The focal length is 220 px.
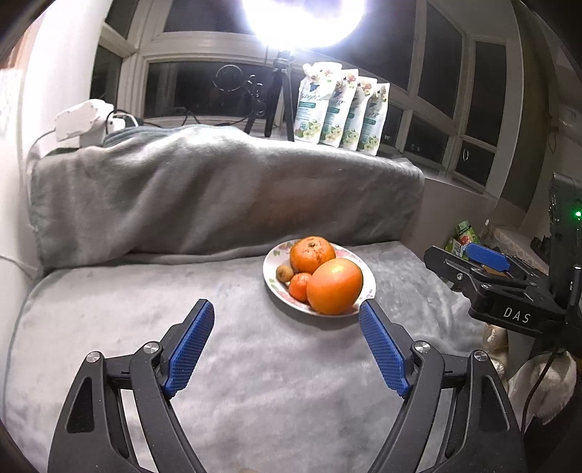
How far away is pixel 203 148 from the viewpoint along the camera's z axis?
28.4cm

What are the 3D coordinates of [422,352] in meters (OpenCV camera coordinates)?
(0.054, 0.044, 0.070)

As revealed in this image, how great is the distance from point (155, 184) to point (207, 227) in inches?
4.41

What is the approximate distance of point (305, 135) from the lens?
0.508 meters

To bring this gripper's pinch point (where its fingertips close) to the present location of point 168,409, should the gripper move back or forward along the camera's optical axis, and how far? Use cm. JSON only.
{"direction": "back", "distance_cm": 8.3}

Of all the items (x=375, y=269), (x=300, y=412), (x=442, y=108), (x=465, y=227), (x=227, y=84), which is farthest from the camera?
(x=442, y=108)

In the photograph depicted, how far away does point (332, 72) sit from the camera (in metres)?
0.411

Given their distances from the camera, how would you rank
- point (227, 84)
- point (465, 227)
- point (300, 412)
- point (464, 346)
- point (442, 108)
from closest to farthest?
point (300, 412)
point (464, 346)
point (465, 227)
point (227, 84)
point (442, 108)

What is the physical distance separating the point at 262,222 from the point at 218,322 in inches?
7.09

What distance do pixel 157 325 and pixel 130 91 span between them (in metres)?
0.995

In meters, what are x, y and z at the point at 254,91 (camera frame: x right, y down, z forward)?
(-0.058, -0.266, 0.329)

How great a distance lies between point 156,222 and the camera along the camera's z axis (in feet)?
0.979

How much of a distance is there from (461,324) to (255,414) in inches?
14.47

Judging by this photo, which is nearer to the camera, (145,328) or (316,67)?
(145,328)

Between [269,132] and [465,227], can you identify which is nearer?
[269,132]

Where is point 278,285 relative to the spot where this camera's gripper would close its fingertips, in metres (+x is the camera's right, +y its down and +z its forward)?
(-0.012, 0.027, 0.183)

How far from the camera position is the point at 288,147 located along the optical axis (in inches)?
13.15

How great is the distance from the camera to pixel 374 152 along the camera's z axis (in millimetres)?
571

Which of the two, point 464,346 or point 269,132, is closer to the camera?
point 464,346

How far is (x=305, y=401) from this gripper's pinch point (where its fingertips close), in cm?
14.6

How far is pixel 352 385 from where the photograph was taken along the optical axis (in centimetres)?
21.1

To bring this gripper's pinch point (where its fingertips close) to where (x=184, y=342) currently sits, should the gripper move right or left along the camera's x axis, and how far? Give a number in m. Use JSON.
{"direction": "left", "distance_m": 0.043}

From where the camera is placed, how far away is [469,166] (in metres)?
1.401

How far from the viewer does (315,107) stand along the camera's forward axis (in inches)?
18.26

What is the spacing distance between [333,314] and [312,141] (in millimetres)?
419

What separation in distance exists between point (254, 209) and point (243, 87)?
0.891 metres

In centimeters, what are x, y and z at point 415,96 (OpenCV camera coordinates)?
(88.0, -99.4, 110.3)
